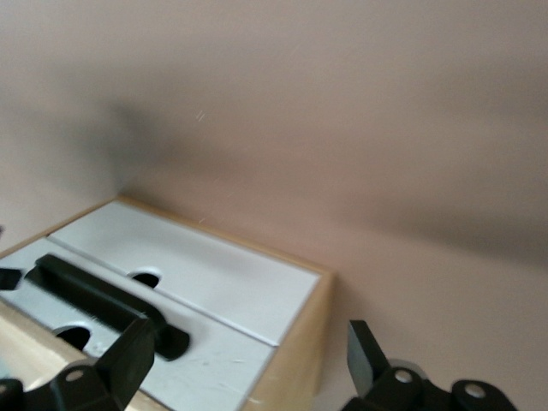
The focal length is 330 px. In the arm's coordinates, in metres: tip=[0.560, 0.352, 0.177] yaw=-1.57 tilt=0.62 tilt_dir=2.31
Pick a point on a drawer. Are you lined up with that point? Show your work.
Drawer: pixel (252, 291)
Spot straight below the gripper: (350, 190)
Error right in the picture ≈ -0.067 m
Error up in the picture ≈ -0.093 m
Picture right, in the arm's axes = (cos(yaw), sin(yaw)) = (cos(-1.57), sin(-1.57)) = (0.001, -1.000)
Picture up, in the arm's axes = (-sin(yaw), cos(yaw)) = (1.000, 0.001)
Move = error right * picture right + error up * picture up = -0.067 * (0.001, -1.000) + (-0.093) * (1.000, 0.001) = (-0.093, 0.067) m
New position = tip + move = (0.560, 0.352) + (-0.093, 0.067) = (0.467, 0.419) m
Length of the move = sqrt((-0.093)^2 + 0.067^2) = 0.115 m
Lined up (within 0.02 m)? 0.115 >= 0.02, so no
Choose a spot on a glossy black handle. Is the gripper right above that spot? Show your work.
Glossy black handle: pixel (67, 282)
Spot straight below the gripper: (350, 190)
Error right in the picture ≈ -0.224 m
Error up in the picture ≈ -0.083 m
Picture right, in the arm's axes = (cos(yaw), sin(yaw)) = (cos(-1.57), sin(-1.57)) = (0.001, -1.000)
Picture up, in the arm's axes = (-sin(yaw), cos(yaw)) = (1.000, 0.001)
Move = error right * picture right + error up * picture up = -0.224 * (0.001, -1.000) + (-0.083) * (1.000, 0.001) = (-0.083, 0.224) m
New position = tip + move = (0.560, 0.352) + (-0.083, 0.224) = (0.477, 0.576) m
Length of the move = sqrt((-0.083)^2 + 0.224^2) = 0.239 m
Lined up (within 0.02 m)? 0.239 >= 0.02, so no
